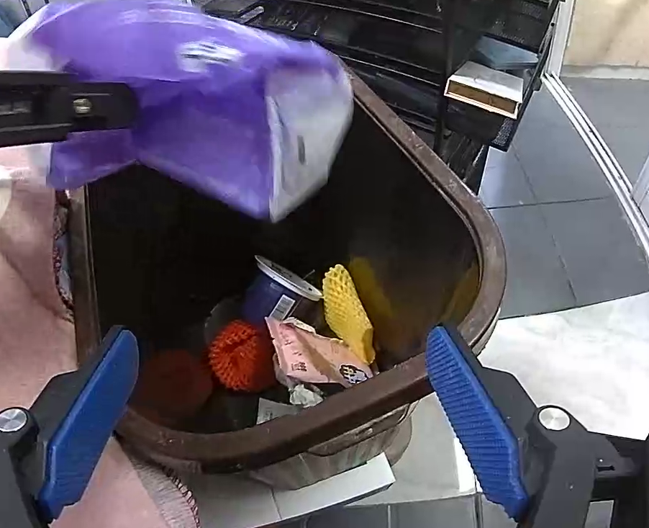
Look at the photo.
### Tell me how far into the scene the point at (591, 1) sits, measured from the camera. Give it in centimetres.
It's about 108.8 centimetres away.

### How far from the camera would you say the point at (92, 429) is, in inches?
It's about 3.2 inches away.

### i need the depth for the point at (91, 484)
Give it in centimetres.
14.2 centimetres, roughly.

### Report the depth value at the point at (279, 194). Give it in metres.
About 0.193 metres from the camera.

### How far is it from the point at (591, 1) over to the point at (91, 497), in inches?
Roughly 65.8 inches in a straight line.

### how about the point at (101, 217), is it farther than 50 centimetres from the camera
No

